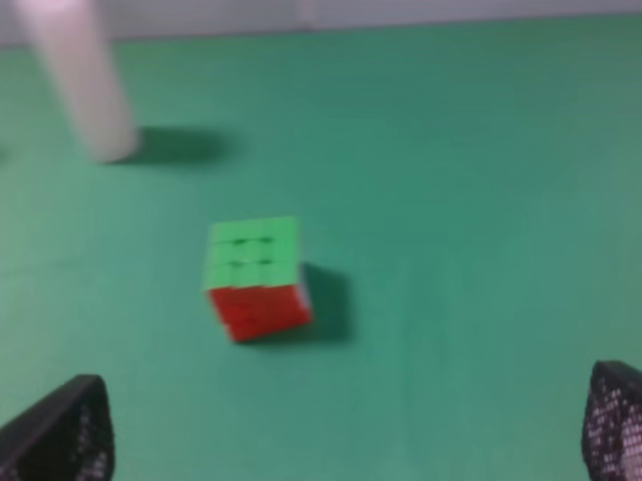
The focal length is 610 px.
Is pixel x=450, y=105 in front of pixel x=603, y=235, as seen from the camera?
No
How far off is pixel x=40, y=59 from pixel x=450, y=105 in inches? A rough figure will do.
17 inches
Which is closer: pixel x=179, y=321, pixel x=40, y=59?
Pixel x=179, y=321
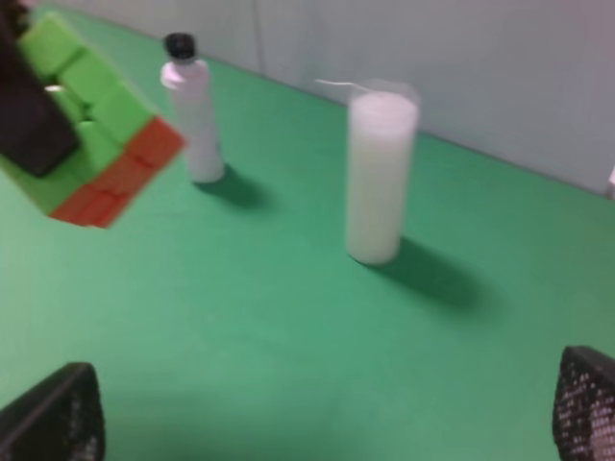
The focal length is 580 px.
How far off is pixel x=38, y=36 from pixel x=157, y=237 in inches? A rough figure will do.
14 inches
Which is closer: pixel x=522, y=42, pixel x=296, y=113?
Pixel x=522, y=42
